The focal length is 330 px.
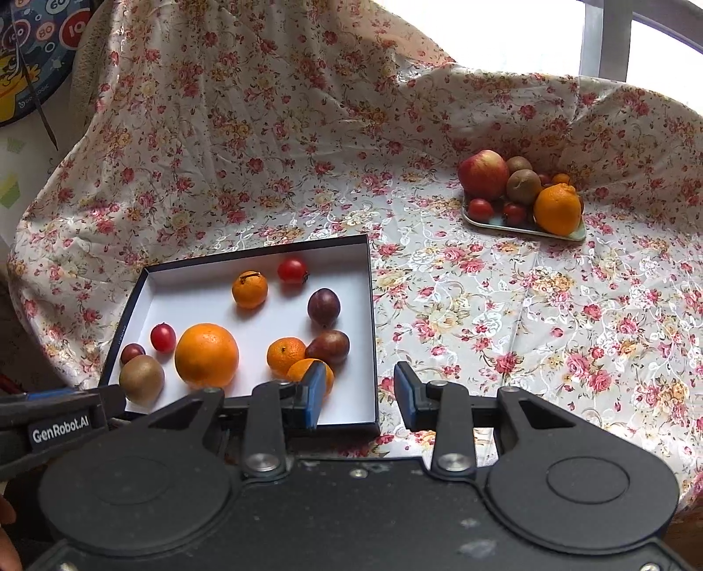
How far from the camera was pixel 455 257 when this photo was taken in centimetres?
38.3

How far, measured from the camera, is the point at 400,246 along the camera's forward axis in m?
0.409

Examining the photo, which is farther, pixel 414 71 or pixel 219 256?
pixel 414 71

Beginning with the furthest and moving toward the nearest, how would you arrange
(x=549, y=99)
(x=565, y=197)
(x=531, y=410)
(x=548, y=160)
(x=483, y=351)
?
(x=548, y=160), (x=549, y=99), (x=565, y=197), (x=483, y=351), (x=531, y=410)

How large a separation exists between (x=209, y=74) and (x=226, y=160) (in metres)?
0.148

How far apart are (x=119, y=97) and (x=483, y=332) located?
0.598m

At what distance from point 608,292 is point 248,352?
42.1 centimetres

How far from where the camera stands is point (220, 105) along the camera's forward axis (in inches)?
16.16

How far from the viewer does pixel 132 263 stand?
0.419 metres

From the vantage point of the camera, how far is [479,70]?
16.37 inches

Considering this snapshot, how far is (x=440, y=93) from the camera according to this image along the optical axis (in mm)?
448

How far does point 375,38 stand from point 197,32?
292 mm

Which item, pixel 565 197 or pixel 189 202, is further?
pixel 189 202

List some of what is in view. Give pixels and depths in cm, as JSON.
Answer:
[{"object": "tray", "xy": [497, 221], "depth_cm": 41.6}, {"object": "apple", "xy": [483, 175], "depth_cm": 39.9}, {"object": "floral counter", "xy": [505, 316], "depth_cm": 31.9}]

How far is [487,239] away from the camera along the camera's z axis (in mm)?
399

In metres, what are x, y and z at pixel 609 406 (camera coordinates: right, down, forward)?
(0.237, 0.113, 0.232)

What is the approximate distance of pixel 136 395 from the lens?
0.901ft

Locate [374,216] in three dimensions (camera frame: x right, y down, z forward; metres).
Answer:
(0.018, -0.102, 0.458)
